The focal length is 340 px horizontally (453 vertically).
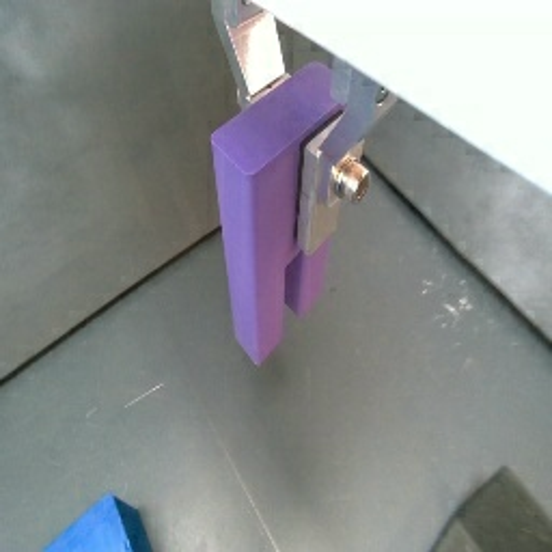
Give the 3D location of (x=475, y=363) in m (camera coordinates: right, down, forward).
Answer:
(0.169, 0.052, 0.275)

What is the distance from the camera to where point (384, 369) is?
26.9 cm

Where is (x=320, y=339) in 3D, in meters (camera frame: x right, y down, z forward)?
(0.042, 0.038, 0.278)

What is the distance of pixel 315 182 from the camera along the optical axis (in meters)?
0.125

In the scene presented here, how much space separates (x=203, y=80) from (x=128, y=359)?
186mm

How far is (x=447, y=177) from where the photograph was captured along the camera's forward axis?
1.059ft

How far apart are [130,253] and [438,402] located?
0.262 metres

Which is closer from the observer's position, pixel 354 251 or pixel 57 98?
pixel 57 98

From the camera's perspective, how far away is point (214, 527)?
216mm

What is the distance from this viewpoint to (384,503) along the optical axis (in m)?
0.227

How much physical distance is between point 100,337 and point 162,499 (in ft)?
0.360

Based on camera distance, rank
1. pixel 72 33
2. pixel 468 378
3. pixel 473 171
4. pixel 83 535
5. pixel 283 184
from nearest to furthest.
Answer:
pixel 283 184 < pixel 83 535 < pixel 72 33 < pixel 468 378 < pixel 473 171

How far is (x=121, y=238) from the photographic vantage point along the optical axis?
274mm

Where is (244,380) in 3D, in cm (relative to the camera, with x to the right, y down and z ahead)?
(-1.9, 5.9, 26.0)

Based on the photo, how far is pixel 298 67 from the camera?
0.340m

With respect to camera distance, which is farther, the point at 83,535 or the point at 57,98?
the point at 57,98

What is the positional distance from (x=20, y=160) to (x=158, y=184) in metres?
0.095

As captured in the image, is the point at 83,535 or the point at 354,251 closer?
the point at 83,535

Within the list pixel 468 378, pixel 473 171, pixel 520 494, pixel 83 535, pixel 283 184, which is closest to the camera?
pixel 283 184

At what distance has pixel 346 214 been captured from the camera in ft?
1.116

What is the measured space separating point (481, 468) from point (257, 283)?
20.5cm

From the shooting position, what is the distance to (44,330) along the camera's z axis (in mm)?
255

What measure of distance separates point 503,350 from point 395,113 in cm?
20.0
